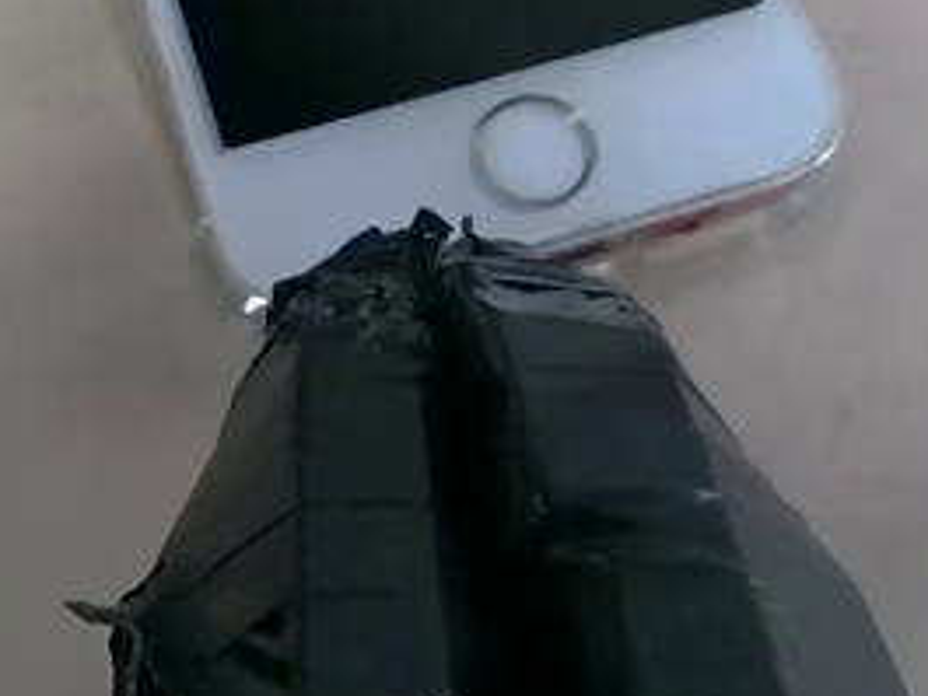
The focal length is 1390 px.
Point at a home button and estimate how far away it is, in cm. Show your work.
Location: (530, 141)
Edges: (474, 152), (597, 152)
Size in pixels = 597 - 474 = 123 px
True size: about 1.1 cm
Distance from the camera = focal length * true size / size in pixels = 1390 * 1.1 / 123 = 12.4 cm
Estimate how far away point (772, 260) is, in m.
0.120
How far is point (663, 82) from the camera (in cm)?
12.4
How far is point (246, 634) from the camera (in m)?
0.061
